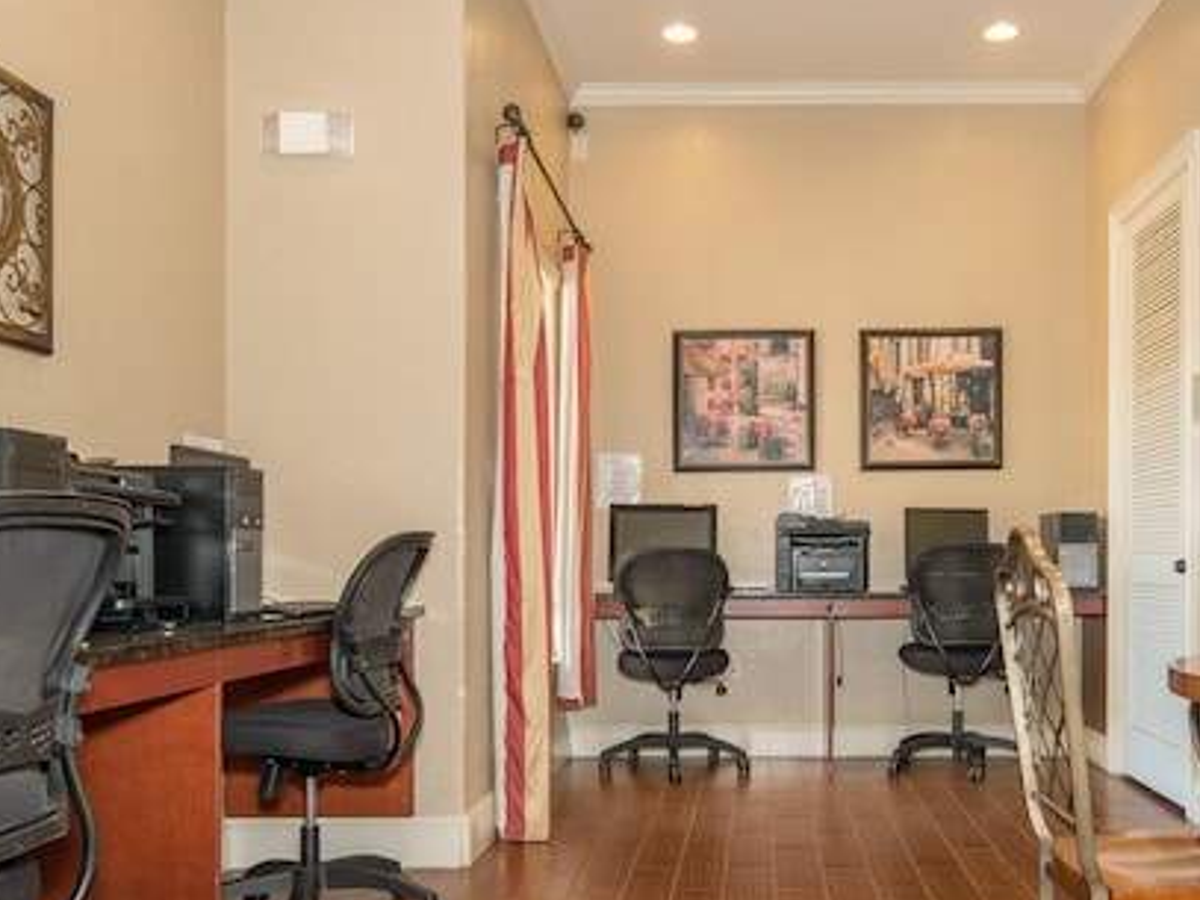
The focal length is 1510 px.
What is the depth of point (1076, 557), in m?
6.488
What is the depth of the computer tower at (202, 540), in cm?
330.3
